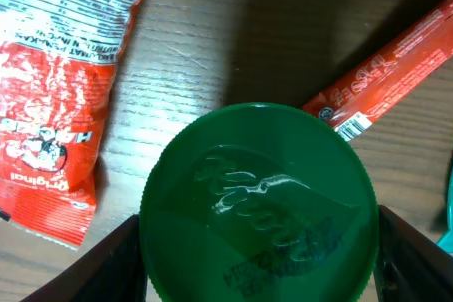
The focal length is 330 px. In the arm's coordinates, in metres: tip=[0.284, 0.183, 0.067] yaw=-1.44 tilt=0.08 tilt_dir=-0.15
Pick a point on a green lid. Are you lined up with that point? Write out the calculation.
Green lid: pixel (258, 212)
Going straight down, the gripper lands at: (249, 135)
Error right in the image ≈ 0.002 m
Error up in the image ≈ 0.021 m (as if seen from straight overhead; perspective puts the point's pixel below the landing spot)
Image right, in the arm's axes = (cos(yaw), sin(yaw)) = (cos(-1.44), sin(-1.44)) = (0.130, -0.991)
Image up, in the arm's axes = (-sin(yaw), cos(yaw)) = (0.991, 0.130)
Move = error right × image right + error up × image up = 0.002 × (0.130, -0.991) + 0.021 × (0.991, 0.130) = (0.021, 0.001) m
New position = tip + move = (0.284, 0.183) + (0.021, 0.001) = (0.305, 0.184) m
Length of the move = √(0.021² + 0.001²) = 0.021 m
Lined up (within 0.02 m)? 0.021 ≥ 0.02, so no
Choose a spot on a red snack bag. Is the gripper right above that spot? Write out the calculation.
Red snack bag: pixel (365, 93)
Going straight down, the gripper lands at: (249, 135)
Error right in the image ≈ 0.052 m
Error up in the image ≈ 0.026 m
Image right, in the arm's axes = (cos(yaw), sin(yaw)) = (cos(-1.44), sin(-1.44)) = (0.130, -0.991)
Image up, in the arm's axes = (-sin(yaw), cos(yaw)) = (0.991, 0.130)
Move = error right × image right + error up × image up = 0.052 × (0.130, -0.991) + 0.026 × (0.991, 0.130) = (0.033, -0.048) m
New position = tip + move = (0.284, 0.183) + (0.033, -0.048) = (0.317, 0.135) m
Length of the move = √(0.033² + (-0.048)²) = 0.058 m
Lined up (within 0.02 m)? 0.058 ≥ 0.02, so no
